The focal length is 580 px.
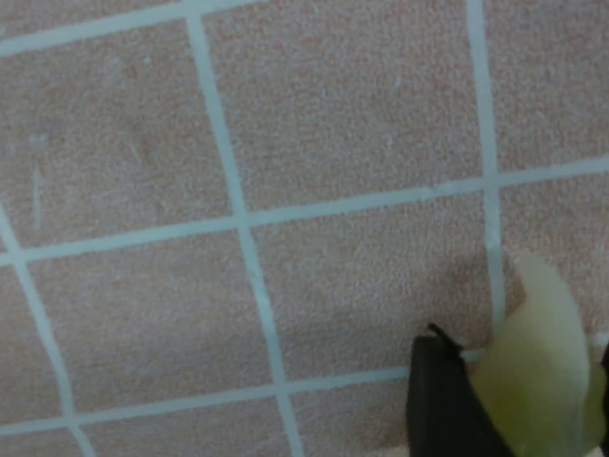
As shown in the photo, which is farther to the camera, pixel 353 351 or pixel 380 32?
pixel 353 351

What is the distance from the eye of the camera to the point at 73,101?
113 millimetres

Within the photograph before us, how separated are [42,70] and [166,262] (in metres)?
0.044

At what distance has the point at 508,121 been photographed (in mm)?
111

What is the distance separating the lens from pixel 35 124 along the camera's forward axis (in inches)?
4.50

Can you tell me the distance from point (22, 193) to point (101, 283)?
2.4 centimetres

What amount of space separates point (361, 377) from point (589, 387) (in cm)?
4.6

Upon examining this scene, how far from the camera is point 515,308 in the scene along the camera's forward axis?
12.2cm

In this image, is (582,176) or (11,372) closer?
(582,176)

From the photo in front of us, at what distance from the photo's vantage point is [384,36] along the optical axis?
4.19 inches

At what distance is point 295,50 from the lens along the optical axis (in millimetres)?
108

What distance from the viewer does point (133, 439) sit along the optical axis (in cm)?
14.0

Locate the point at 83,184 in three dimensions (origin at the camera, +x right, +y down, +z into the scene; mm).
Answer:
(-45, -9, 118)

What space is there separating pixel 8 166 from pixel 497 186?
0.320 feet

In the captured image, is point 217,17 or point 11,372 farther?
point 11,372

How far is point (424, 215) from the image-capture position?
11.8 centimetres

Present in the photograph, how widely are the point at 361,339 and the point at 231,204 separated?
0.135ft

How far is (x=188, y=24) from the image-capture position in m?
0.107

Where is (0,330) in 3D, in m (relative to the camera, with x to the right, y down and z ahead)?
(-0.068, 0.023, 0.131)

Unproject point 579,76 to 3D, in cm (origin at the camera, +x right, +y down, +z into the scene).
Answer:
(5.0, -2.8, 10.8)
